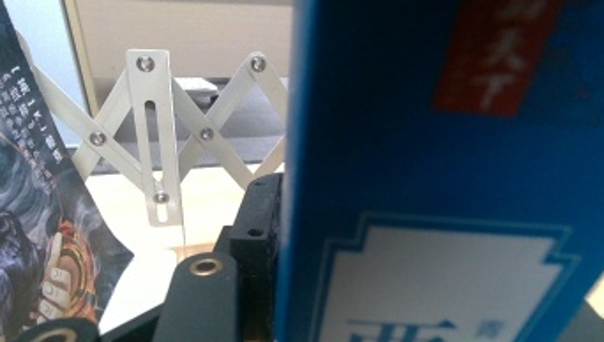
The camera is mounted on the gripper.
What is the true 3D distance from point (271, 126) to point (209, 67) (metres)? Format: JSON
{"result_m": 0.518}
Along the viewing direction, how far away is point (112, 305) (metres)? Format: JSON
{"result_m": 0.253}
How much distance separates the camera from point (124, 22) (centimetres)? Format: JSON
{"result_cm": 123.5}
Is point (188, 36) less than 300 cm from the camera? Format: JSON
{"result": true}
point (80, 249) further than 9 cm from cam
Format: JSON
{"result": true}
